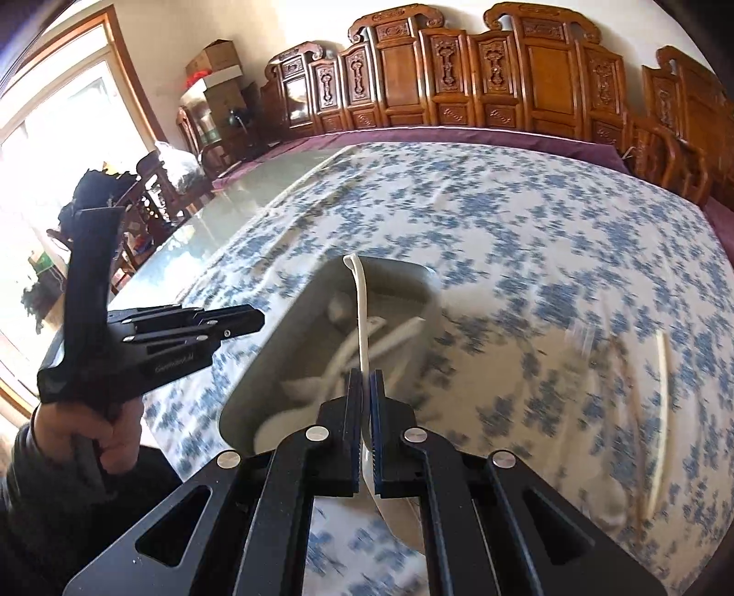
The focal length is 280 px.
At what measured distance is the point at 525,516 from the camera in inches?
1.72

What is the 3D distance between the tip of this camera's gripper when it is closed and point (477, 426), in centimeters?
12.3

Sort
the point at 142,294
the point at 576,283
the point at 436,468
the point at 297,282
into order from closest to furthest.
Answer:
the point at 436,468 → the point at 576,283 → the point at 297,282 → the point at 142,294

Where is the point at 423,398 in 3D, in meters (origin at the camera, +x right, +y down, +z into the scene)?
(0.049, 0.074, 0.225)

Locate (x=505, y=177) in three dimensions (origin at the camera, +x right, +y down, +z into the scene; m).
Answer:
(0.254, -0.239, 0.426)

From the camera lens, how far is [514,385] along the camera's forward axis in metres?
0.208

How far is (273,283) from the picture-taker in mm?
378

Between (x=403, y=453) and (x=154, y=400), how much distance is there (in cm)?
38.0

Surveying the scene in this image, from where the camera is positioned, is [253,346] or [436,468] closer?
[436,468]

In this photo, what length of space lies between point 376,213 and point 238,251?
259 millimetres

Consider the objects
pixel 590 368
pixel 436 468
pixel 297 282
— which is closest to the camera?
pixel 436 468

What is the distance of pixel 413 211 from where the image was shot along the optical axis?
400 mm

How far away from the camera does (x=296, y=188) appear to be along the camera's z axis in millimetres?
593

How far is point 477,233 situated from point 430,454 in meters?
0.331

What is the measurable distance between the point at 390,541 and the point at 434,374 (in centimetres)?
14.5

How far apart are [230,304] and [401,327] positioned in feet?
0.837

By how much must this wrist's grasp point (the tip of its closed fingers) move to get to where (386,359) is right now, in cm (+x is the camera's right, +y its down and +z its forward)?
(1.9, 0.9, 12.6)

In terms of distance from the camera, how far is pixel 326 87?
4.061 feet

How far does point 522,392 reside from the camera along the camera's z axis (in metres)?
0.202

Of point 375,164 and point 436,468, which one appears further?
point 375,164

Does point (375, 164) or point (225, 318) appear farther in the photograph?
point (375, 164)

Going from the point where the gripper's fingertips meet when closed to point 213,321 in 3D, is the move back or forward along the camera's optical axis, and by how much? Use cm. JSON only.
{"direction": "forward", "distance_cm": 5.0}

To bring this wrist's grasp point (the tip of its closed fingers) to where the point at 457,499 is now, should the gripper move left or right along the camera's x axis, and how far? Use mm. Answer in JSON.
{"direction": "right", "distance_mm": 21}

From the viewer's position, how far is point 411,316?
0.917 ft

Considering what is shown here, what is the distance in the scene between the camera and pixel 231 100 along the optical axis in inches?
54.79

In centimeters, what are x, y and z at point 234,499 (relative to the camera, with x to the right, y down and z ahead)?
(-3.4, 4.9, 5.4)

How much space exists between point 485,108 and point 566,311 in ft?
3.806
